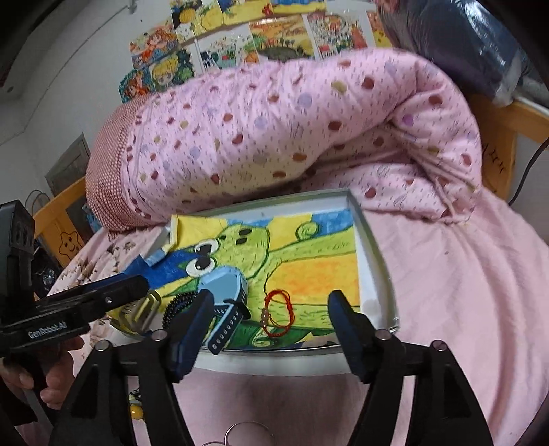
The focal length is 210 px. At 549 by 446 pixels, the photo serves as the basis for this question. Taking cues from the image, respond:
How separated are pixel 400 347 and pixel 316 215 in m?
0.281

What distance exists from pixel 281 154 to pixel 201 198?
0.597ft

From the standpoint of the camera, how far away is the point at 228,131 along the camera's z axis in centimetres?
27.8

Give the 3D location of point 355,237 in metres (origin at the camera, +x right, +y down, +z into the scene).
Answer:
(0.119, -0.002, 0.278)

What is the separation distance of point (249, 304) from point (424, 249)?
0.760 ft

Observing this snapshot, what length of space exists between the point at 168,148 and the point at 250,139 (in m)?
0.179

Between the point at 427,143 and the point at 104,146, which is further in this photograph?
the point at 104,146

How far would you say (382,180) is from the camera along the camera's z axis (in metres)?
0.289

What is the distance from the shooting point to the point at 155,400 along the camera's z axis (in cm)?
4.2

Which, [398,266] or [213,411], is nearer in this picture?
[213,411]

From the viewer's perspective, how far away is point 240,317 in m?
0.186

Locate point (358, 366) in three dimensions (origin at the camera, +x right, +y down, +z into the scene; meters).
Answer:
(0.035, 0.051, 0.068)

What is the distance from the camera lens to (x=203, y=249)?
1.143ft

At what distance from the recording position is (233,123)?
0.899ft

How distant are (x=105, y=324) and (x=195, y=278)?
0.193 m

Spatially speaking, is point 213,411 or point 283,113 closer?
point 213,411

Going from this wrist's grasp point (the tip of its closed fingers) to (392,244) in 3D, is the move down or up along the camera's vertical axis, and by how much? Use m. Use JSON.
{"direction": "up", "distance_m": 0.030}

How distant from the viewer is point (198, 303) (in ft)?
0.318

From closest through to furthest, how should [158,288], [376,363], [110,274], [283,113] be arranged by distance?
[376,363]
[283,113]
[158,288]
[110,274]

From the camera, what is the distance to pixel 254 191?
0.355m

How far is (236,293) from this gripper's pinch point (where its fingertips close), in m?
0.084

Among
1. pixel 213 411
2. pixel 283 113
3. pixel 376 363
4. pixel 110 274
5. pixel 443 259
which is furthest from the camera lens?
pixel 110 274

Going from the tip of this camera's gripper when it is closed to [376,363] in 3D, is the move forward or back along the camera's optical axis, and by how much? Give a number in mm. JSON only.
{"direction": "back", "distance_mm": 66}

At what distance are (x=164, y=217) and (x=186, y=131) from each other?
206mm

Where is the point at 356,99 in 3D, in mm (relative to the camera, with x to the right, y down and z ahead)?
(107, -174, 205)

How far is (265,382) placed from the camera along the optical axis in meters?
0.164

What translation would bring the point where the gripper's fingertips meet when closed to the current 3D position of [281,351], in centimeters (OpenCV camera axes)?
(0.8, 5.4, 2.4)
